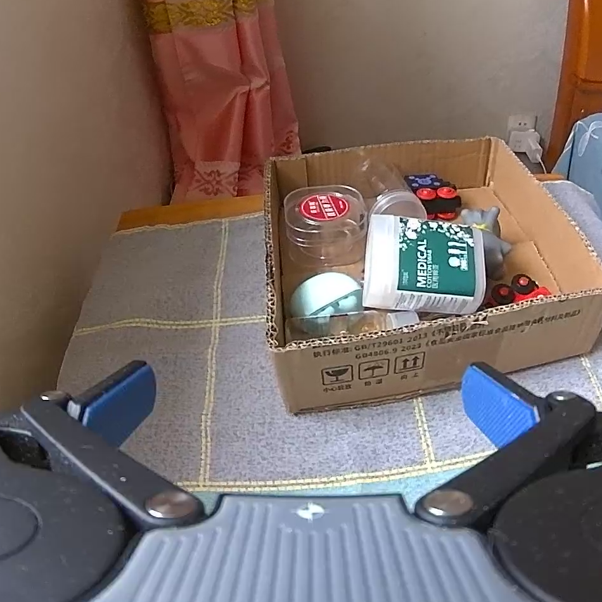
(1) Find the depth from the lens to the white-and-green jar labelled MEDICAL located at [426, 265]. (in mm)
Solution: Maybe 314 mm.
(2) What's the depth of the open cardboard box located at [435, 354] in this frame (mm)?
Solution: Roughly 297 mm.
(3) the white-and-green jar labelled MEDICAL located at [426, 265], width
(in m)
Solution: Around 0.086 m across.
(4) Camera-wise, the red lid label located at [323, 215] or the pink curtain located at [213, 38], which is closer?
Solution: The red lid label is in front.
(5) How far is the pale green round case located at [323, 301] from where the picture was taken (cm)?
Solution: Close to 35.6 cm.
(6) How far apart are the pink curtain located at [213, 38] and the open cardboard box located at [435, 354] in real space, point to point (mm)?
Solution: About 635 mm apart.
